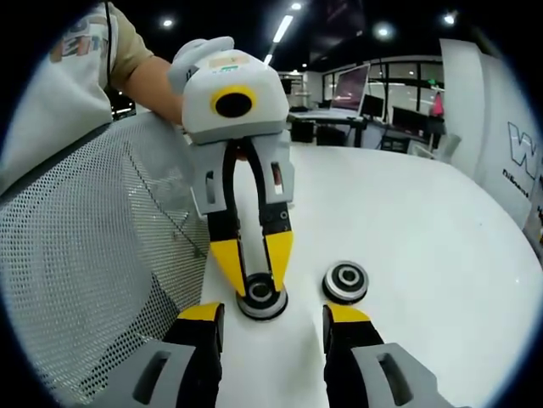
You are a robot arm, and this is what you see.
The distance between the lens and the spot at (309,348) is 11.0 cm.
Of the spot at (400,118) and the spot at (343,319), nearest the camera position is the spot at (343,319).
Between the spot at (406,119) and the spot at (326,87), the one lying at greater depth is the spot at (326,87).
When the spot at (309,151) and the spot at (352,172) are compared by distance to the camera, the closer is the spot at (352,172).
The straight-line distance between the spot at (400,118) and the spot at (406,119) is 15.6 cm.
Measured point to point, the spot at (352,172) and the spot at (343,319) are 36.3 cm apart.
